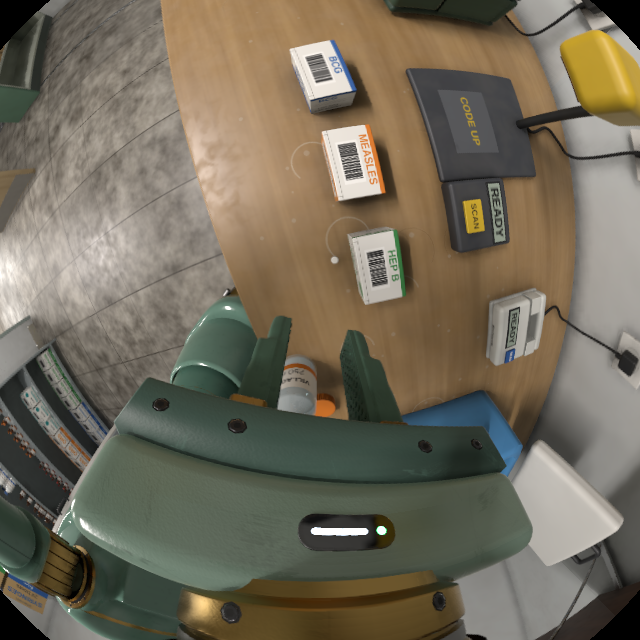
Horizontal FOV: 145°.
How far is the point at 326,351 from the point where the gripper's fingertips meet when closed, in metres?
0.25

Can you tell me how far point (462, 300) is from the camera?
36.3cm

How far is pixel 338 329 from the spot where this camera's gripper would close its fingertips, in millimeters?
232

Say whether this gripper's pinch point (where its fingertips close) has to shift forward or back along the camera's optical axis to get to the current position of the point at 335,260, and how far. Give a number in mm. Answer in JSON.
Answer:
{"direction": "forward", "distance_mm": 179}

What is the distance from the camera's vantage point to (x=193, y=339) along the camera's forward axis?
0.84 meters

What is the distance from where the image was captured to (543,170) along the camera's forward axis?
0.844ft

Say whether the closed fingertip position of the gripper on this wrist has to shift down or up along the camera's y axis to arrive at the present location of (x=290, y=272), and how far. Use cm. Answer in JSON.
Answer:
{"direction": "up", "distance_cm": 7.6}

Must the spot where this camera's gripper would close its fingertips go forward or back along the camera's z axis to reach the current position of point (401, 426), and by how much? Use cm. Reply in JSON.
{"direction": "back", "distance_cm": 8.6}

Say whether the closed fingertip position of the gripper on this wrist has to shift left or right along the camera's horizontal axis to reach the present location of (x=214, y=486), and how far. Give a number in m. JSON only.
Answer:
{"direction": "left", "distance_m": 0.018}

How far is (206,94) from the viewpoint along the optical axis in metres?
0.23

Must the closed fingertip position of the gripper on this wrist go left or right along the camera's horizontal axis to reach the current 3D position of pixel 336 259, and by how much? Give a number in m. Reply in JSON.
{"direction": "right", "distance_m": 0.024}

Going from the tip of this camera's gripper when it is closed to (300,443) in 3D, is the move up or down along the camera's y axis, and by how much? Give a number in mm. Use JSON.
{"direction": "down", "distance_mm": 18}

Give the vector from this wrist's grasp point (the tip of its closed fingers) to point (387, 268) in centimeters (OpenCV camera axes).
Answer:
(8.3, -7.3, 13.9)

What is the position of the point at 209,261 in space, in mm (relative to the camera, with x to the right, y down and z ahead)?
(-535, -283, 1120)

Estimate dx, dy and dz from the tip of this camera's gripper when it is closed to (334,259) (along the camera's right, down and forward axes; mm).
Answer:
(21, -92, 178)

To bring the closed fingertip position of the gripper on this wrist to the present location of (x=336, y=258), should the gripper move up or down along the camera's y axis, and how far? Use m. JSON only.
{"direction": "up", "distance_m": 0.093}

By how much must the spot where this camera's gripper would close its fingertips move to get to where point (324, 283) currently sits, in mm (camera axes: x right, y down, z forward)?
(8, -62, 199)
